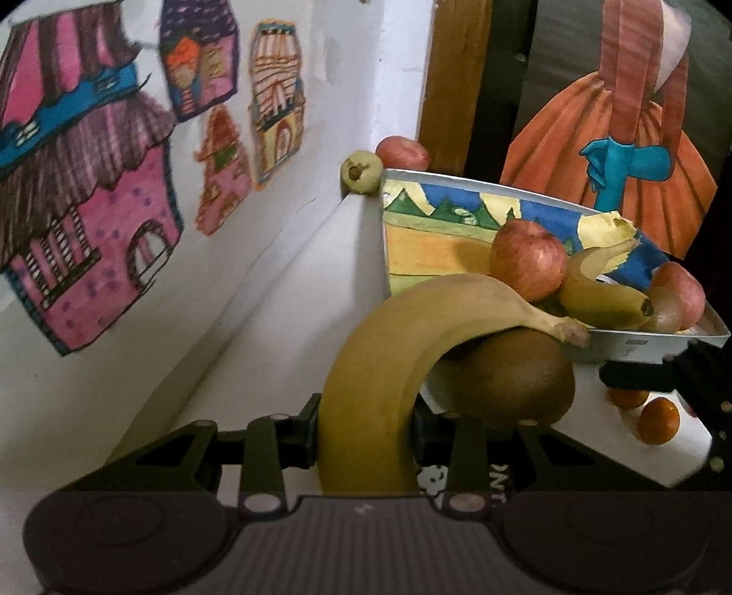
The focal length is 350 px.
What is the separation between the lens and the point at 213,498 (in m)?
0.055

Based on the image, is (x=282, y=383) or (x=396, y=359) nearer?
(x=396, y=359)

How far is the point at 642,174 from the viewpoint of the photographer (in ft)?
1.882

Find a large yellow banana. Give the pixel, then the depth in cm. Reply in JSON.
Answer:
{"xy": [385, 367], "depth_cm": 12.5}

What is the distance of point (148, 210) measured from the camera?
10.9 cm

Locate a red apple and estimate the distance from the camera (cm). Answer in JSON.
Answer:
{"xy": [402, 152], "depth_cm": 41.8}

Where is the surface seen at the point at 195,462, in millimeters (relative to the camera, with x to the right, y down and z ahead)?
(-41, 39, 69)

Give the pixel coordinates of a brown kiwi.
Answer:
(513,381)

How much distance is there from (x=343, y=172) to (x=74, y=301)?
332mm

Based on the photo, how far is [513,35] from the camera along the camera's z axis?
488mm

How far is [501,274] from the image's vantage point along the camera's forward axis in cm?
24.4

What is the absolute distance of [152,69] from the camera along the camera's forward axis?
0.086 meters

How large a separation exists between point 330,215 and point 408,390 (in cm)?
26.5

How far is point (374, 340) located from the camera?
13.4 cm

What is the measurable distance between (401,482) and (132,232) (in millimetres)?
130

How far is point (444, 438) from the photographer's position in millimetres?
98

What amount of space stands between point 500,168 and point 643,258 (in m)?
0.408

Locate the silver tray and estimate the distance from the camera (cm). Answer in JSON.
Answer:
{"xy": [645, 341], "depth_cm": 19.4}

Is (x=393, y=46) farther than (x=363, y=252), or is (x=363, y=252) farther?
(x=393, y=46)

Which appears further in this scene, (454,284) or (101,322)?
(454,284)

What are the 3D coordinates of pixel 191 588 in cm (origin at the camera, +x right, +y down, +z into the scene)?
(-2.5, 4.2, 3.2)

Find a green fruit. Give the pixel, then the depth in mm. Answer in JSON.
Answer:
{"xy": [360, 172], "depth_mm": 371}
